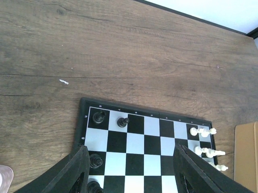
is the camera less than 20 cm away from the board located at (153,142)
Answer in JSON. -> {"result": false}
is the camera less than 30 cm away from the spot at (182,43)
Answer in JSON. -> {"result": false}
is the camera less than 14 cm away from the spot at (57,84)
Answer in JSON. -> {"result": false}
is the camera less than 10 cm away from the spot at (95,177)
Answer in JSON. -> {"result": false}
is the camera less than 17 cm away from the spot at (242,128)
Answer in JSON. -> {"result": false}
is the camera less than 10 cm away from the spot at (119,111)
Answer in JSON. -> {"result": false}
